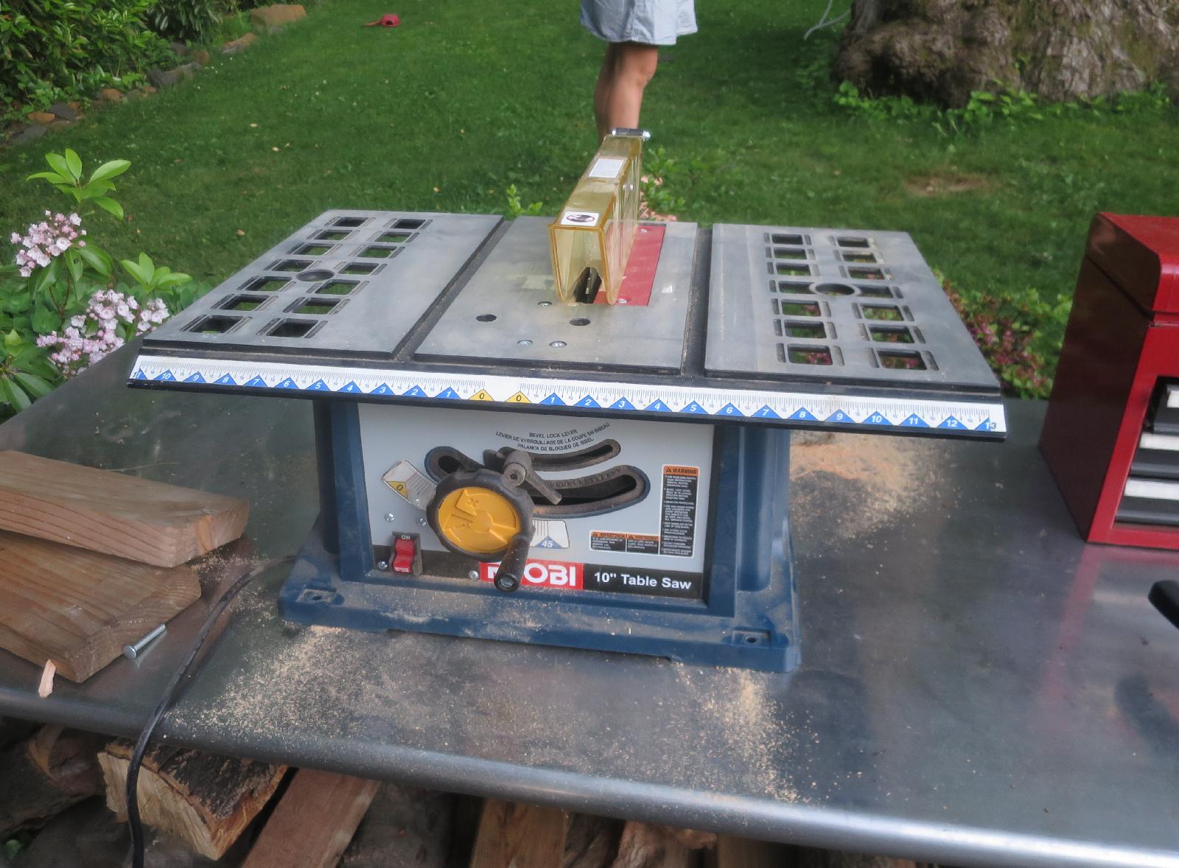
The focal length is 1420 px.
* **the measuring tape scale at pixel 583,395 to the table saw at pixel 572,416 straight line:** 6 centimetres
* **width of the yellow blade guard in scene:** 6 centimetres
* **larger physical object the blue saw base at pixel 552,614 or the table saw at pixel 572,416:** the table saw
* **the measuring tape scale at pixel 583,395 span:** 62 centimetres
